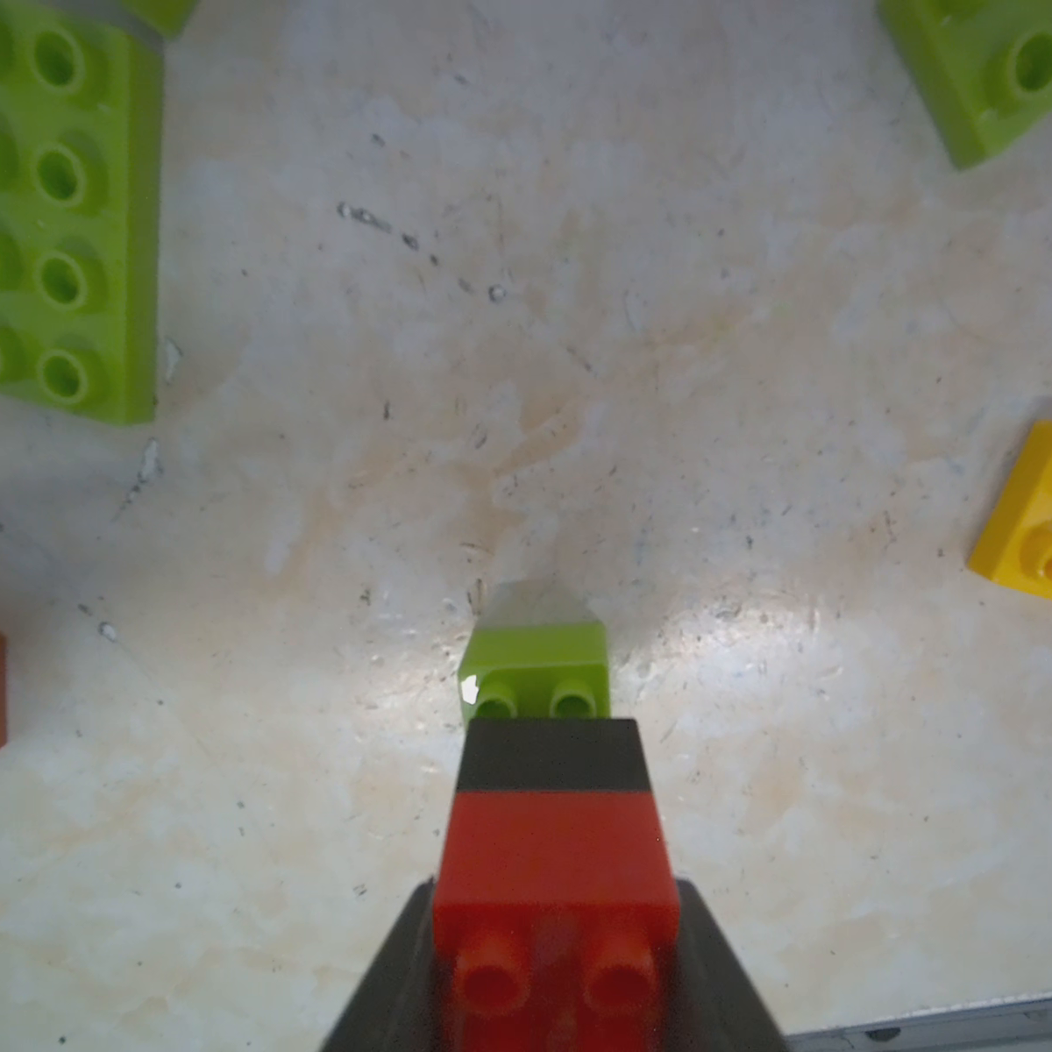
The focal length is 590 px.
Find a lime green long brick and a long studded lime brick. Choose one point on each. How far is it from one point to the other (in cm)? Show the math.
Lime green long brick: pixel (538, 673), depth ≈ 11.8 cm
Long studded lime brick: pixel (53, 81), depth ≈ 10.1 cm
Difference across the image ≈ 12.8 cm
Depth difference = 11.8 - 10.1 = 1.7 cm
Straight-line distance = √(difference across the image² + depth difference²) = √(12.8² + 1.7²) = 12.9 cm
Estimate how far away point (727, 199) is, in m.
0.113
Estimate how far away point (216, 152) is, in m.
0.114
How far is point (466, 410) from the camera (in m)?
0.126
